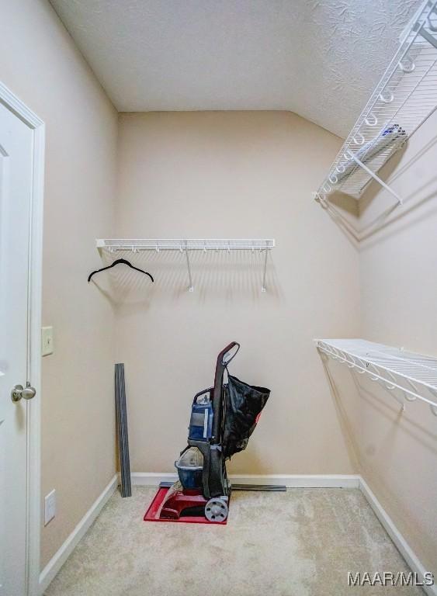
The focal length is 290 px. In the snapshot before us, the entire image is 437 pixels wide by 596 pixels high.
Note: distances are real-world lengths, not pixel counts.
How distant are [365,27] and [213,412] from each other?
2077mm

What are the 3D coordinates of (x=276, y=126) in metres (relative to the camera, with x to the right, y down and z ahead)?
(0.43, -1.26, 2.12)

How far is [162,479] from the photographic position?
2.04 m

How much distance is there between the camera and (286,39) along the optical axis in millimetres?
1539

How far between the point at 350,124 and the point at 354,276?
101cm

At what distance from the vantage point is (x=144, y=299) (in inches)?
82.2

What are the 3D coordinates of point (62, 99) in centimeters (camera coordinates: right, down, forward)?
(-78, -99, 145)

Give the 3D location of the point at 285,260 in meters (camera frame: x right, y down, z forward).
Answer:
(0.48, -0.27, 2.08)

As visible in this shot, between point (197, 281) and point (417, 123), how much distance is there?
1.49 metres

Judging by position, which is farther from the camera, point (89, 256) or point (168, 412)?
point (168, 412)

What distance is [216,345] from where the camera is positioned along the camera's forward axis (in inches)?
81.4

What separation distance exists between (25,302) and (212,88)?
174 centimetres

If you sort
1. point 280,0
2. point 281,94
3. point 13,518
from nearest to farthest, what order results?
point 13,518 < point 280,0 < point 281,94

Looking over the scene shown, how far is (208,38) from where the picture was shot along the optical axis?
5.07 ft

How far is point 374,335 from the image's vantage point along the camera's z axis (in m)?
1.87

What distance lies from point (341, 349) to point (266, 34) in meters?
1.70

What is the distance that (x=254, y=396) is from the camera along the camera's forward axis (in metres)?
1.67

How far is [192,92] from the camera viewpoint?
1945mm

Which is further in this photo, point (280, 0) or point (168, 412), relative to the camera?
point (168, 412)

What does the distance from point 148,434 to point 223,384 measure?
2.39ft

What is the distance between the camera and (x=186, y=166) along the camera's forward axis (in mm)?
2125

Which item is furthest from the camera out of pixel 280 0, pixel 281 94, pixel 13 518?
pixel 281 94

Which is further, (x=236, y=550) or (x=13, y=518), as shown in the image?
(x=236, y=550)
